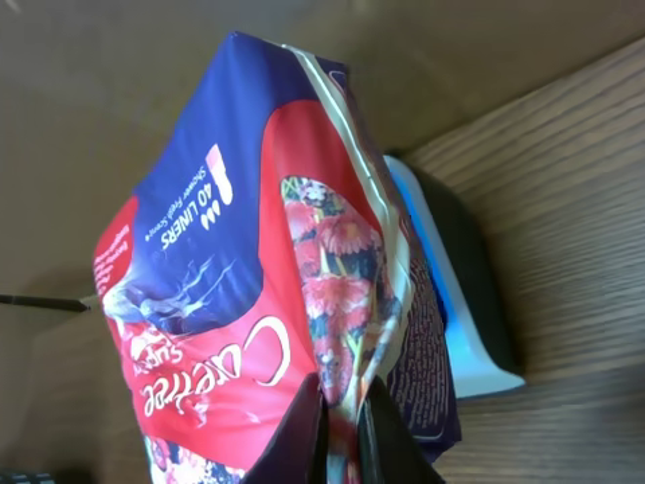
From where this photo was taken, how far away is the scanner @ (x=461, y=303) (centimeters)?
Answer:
18.3 cm
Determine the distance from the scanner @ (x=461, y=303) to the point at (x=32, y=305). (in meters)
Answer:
0.861 m
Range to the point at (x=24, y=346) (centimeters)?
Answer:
83.0 cm
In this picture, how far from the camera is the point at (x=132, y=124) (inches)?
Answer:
10.5 in
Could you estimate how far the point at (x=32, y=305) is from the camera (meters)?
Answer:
0.810 m
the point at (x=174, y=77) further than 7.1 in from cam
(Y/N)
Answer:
Y
